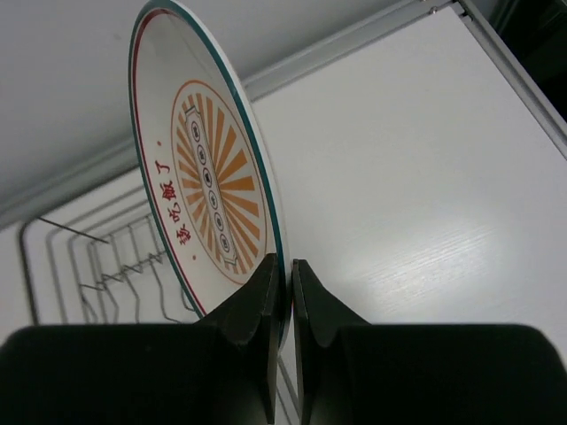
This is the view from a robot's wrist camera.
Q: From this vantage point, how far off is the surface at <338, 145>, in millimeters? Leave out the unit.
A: 494
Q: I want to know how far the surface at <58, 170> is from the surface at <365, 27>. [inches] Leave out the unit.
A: 22
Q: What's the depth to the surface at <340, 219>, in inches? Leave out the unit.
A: 18
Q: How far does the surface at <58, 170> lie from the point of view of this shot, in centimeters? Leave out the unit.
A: 57
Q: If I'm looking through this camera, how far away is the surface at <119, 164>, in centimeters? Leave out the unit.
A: 56
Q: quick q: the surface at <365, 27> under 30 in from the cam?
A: yes
